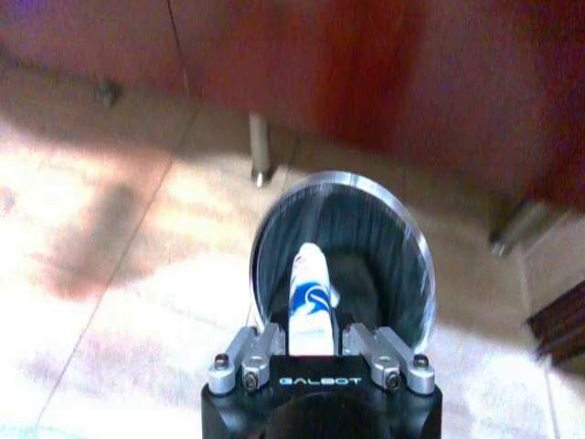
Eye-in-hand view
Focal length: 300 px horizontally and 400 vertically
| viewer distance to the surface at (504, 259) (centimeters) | 70.9 |
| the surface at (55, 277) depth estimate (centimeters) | 62.8 |
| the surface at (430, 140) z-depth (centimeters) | 52.3 |
